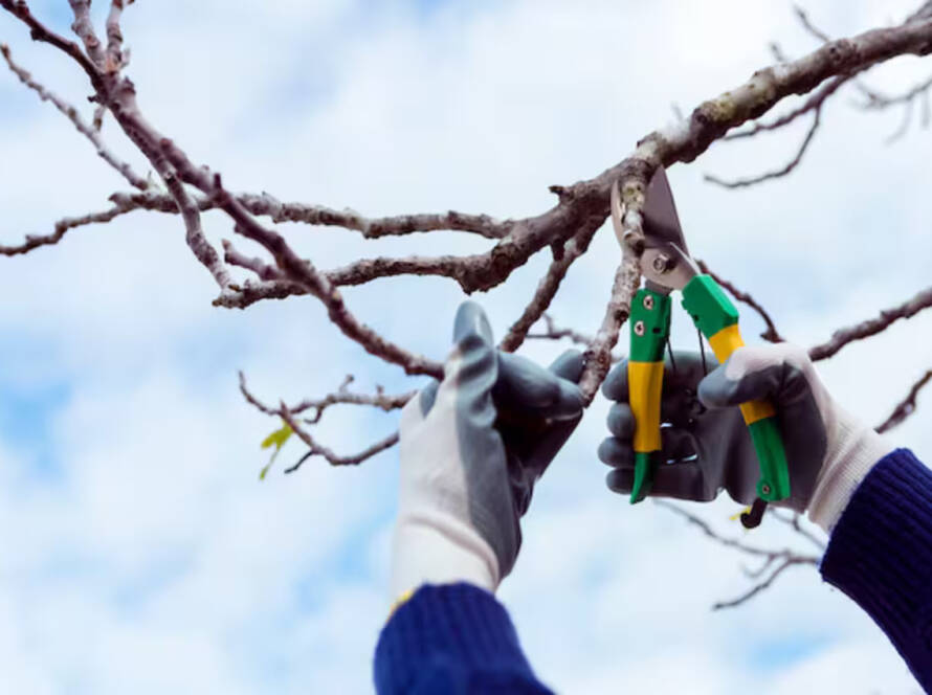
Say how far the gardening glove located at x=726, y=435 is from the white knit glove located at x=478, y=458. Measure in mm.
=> They're about 231 mm apart.
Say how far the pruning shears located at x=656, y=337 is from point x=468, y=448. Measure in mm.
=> They're about 194 mm apart.
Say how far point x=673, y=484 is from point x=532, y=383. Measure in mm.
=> They're about 192 mm apart.
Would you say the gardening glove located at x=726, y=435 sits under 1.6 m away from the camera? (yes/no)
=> Yes
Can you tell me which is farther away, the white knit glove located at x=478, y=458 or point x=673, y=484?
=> That's point x=673, y=484.
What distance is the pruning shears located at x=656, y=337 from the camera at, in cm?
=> Looks like 93.4 cm.
